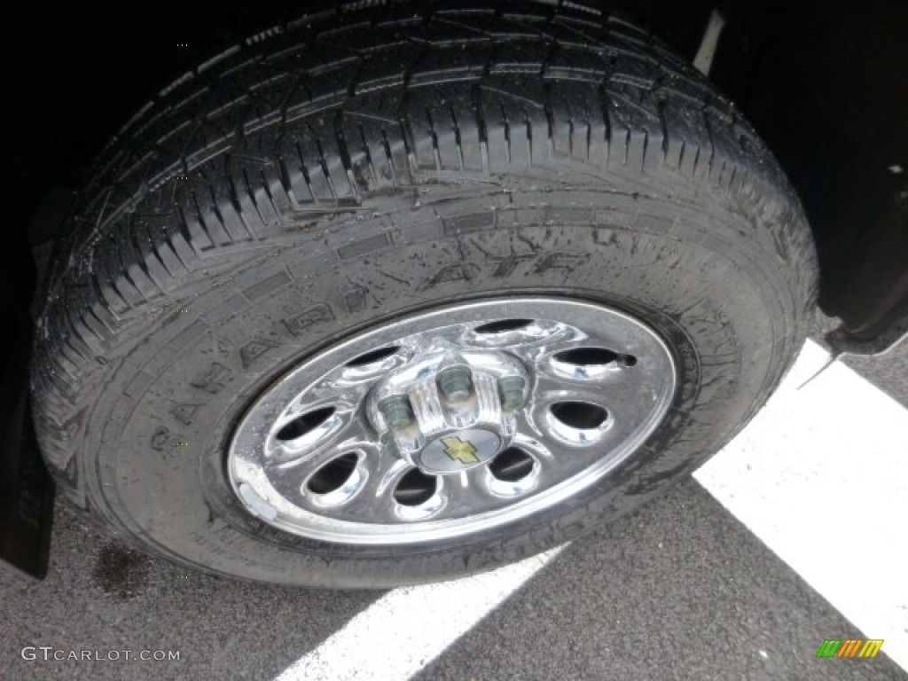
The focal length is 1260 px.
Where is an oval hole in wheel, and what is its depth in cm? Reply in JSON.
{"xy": [588, 356], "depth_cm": 135.7}
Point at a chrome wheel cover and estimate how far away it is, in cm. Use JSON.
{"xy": [452, 420], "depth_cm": 127.9}
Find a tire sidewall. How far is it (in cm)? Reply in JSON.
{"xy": [423, 277], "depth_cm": 109.7}
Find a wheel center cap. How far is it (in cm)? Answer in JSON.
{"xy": [450, 406], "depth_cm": 127.6}
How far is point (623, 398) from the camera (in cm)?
130.7
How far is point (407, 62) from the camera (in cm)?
107.1
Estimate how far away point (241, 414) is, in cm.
117.7
